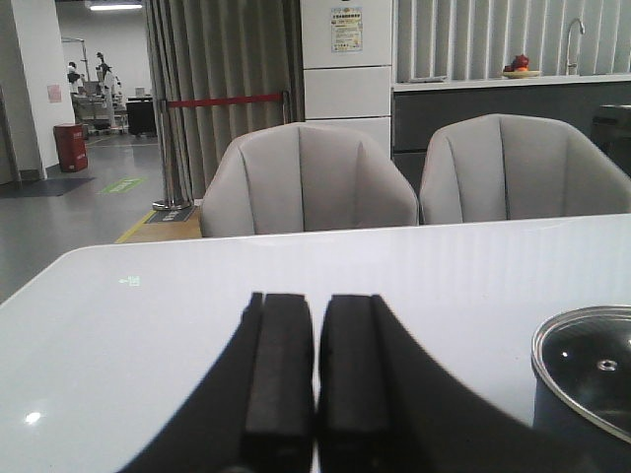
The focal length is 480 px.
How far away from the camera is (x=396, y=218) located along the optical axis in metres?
1.083

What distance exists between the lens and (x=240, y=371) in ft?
0.277

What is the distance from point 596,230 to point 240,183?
27.88 inches

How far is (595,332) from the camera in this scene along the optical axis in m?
0.373

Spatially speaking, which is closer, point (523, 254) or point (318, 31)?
point (523, 254)

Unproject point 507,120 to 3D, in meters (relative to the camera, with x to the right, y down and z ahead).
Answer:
(0.476, -0.234, 1.213)

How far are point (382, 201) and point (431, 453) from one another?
3.425ft

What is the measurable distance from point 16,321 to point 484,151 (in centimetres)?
101.8

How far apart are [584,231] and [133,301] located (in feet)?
2.367

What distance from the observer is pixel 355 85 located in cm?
312.3

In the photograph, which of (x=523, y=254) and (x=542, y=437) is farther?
(x=523, y=254)

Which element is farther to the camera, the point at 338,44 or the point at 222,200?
the point at 338,44

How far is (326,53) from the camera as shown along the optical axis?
306.4 centimetres

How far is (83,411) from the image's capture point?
1.404 feet

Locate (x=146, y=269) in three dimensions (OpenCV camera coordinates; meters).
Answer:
(-0.256, 0.083, 0.731)

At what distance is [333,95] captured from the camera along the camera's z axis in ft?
10.364

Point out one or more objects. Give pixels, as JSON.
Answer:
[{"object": "tap", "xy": [568, 47]}, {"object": "kitchen counter", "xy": [513, 83]}]

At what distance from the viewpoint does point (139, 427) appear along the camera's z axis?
405 mm
